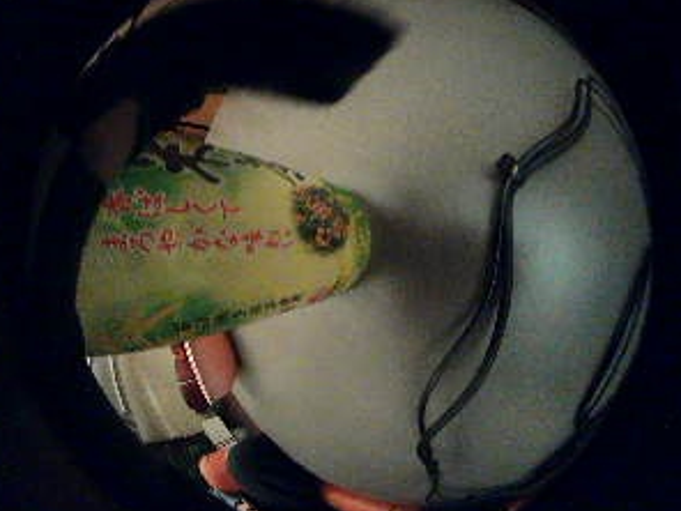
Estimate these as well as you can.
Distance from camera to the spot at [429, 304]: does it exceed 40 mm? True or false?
True
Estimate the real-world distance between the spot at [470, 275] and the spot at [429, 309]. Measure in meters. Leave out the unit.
0.031
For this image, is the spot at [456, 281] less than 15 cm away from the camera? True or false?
True
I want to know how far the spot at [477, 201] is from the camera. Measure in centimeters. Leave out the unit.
7.5
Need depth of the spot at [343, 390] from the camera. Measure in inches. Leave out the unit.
5.1
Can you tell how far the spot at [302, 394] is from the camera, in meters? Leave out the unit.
0.161
